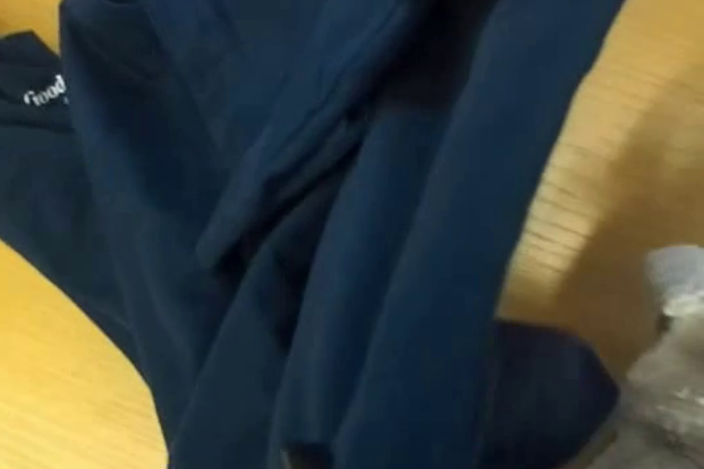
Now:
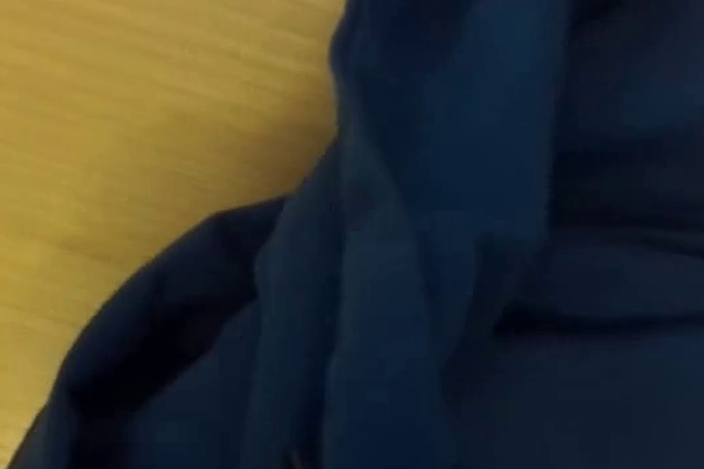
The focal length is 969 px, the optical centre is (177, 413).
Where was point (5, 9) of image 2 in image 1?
out of view
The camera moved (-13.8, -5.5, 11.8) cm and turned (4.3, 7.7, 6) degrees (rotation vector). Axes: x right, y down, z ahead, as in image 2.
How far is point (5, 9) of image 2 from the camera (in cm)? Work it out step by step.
In image 1: out of view, so can't triangulate
Depth by eye ≈ 27.7 cm
